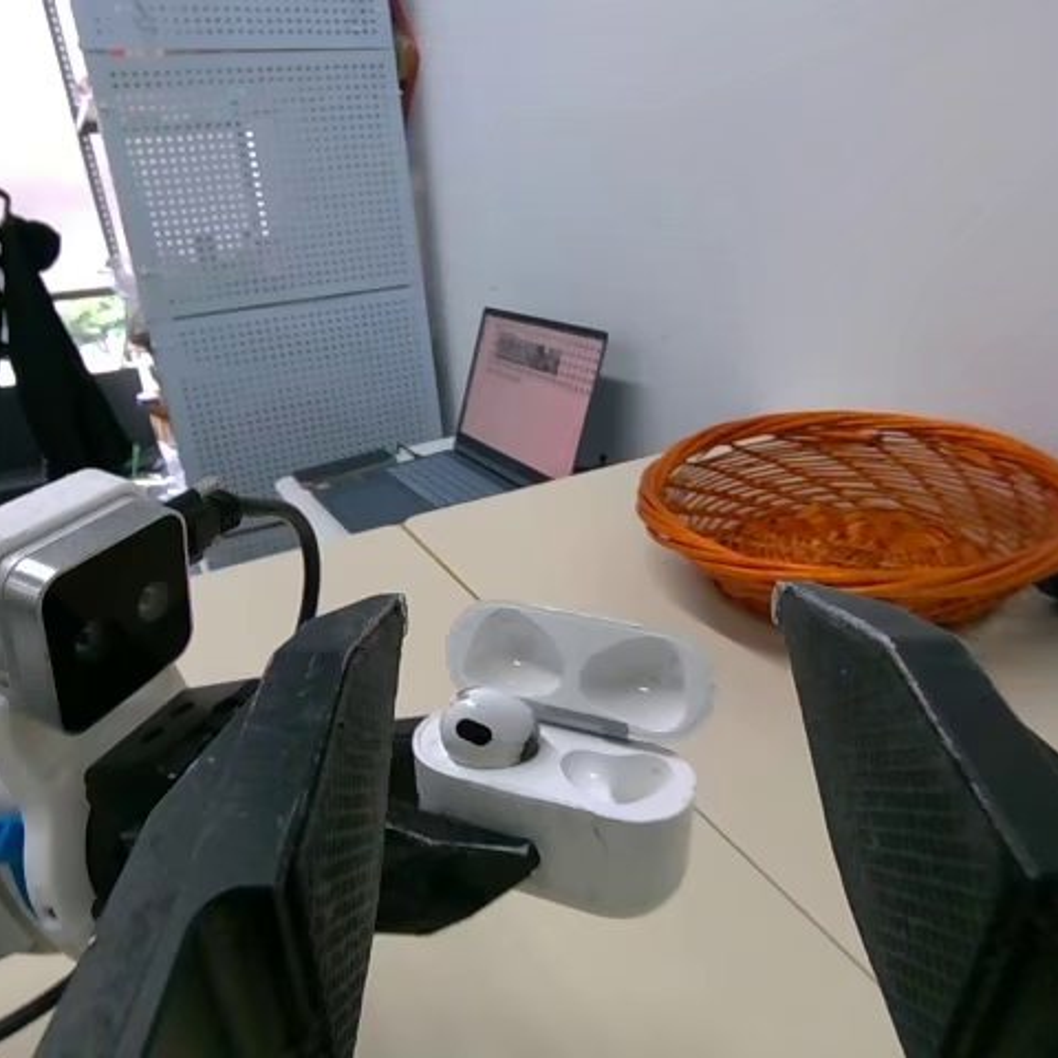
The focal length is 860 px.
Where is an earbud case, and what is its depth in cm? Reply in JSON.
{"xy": [616, 688], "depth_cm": 18.2}
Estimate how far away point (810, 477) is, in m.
0.677
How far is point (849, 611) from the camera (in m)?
0.087
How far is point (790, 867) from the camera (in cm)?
37.4
